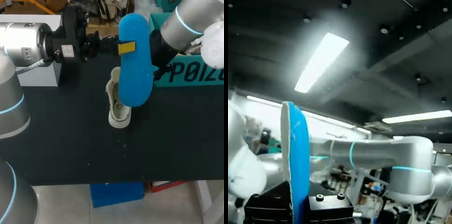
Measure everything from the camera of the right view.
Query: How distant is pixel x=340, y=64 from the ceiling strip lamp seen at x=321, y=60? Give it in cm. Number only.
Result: 87.9
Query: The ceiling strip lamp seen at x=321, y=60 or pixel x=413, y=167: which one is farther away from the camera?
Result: ceiling strip lamp seen at x=321, y=60
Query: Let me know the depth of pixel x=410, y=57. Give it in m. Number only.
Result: 2.400
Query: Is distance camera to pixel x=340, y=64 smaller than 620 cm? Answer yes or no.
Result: Yes
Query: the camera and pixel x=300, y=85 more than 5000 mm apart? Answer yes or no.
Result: No
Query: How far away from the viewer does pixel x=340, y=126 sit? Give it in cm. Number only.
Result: 509.9
